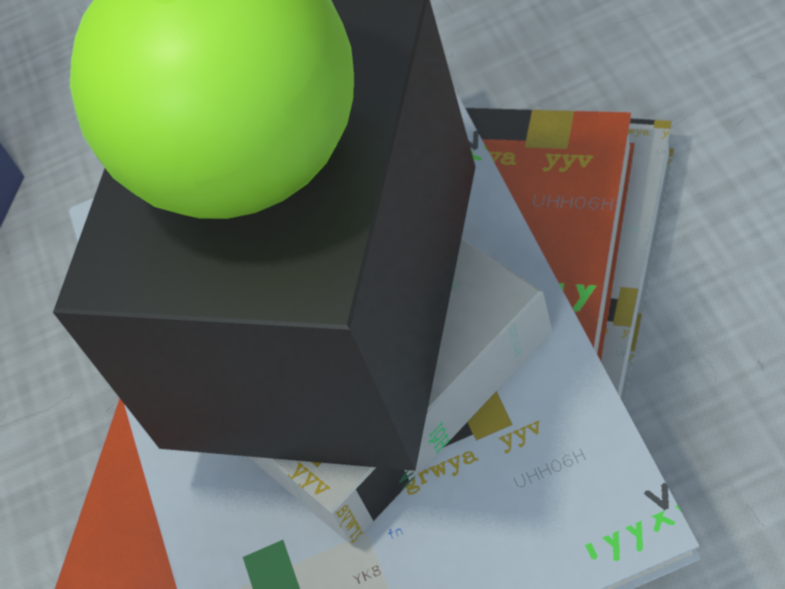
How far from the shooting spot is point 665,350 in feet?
1.613

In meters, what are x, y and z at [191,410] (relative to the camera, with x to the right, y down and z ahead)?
(-0.056, 0.032, 0.402)

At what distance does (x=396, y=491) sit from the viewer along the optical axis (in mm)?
430

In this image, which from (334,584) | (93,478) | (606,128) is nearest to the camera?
(334,584)

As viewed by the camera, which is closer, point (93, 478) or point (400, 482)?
point (400, 482)

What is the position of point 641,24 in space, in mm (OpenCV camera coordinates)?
(99, -107, 572)

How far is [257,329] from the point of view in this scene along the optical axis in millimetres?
352

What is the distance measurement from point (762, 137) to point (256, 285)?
0.250m

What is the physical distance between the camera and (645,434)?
1.564 feet

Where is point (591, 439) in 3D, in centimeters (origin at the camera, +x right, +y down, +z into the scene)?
(5.9, 4.3, 43.0)

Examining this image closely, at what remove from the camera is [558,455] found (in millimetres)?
429

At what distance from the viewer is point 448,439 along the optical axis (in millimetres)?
438

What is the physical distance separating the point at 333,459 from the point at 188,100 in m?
0.132

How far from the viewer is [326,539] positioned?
43.1 cm

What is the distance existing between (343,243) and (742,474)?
177 mm

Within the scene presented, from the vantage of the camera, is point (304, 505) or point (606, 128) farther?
point (606, 128)

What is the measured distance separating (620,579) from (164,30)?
0.651 feet

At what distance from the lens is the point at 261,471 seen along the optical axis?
1.469 feet

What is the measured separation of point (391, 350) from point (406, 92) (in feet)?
0.224

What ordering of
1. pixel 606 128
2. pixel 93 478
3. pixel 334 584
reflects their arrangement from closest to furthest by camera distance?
1. pixel 334 584
2. pixel 93 478
3. pixel 606 128

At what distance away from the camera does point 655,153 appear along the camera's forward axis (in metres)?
0.515

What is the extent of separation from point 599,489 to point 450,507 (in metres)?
0.044
